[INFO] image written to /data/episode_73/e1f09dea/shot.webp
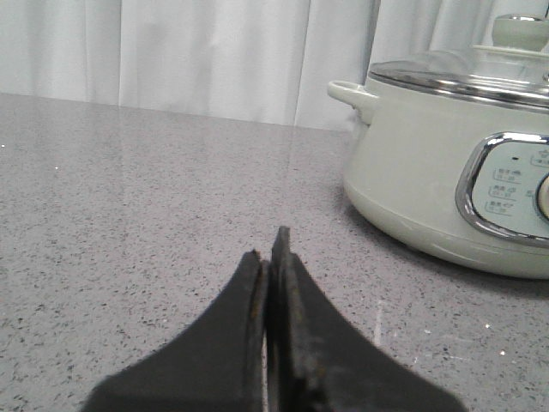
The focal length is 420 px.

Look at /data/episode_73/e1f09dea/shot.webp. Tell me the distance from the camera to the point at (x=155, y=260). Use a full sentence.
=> The distance from the camera to the point at (x=155, y=260) is 29.8 centimetres.
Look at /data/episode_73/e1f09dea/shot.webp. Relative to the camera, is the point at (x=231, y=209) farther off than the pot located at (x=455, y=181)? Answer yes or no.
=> yes
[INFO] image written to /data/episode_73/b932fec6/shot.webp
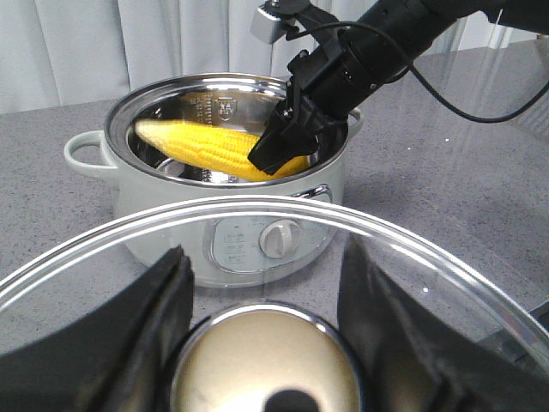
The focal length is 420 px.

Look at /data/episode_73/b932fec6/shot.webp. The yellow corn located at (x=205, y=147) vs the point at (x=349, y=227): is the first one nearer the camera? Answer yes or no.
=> no
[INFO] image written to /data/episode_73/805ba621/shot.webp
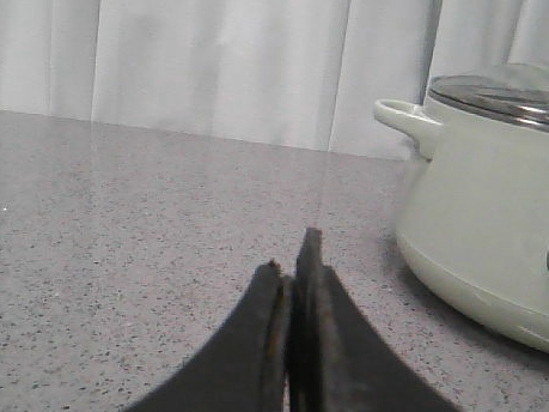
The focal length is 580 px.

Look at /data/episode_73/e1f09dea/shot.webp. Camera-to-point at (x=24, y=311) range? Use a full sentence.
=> Looking through the camera, the point at (x=24, y=311) is about 23.4 centimetres away.
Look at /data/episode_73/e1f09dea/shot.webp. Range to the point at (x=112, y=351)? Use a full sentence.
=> The point at (x=112, y=351) sits 21.5 centimetres from the camera.
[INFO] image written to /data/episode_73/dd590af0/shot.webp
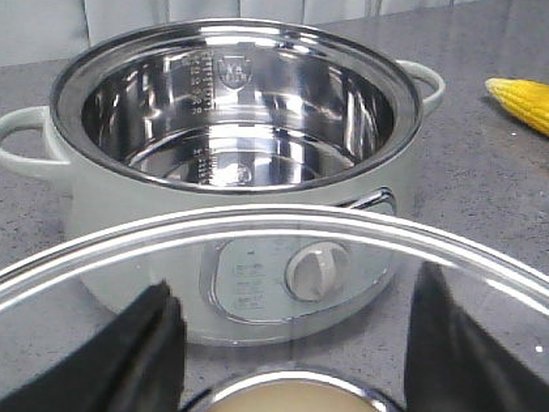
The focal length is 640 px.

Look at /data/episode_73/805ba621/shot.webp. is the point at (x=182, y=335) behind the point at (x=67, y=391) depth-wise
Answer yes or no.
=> yes
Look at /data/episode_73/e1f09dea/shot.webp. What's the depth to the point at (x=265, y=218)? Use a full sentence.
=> Looking through the camera, the point at (x=265, y=218) is about 38.5 centimetres away.
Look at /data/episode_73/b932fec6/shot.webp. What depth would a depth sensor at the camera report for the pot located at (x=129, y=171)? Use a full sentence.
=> Seen from the camera, the pot located at (x=129, y=171) lies at a depth of 34.8 centimetres.
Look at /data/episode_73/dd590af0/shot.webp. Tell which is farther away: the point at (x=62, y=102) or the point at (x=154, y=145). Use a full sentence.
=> Depth comparison of the point at (x=62, y=102) and the point at (x=154, y=145): the farther is the point at (x=154, y=145).
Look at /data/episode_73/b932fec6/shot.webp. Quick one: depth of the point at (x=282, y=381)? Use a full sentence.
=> From the lens, the point at (x=282, y=381) is about 8.4 centimetres away.
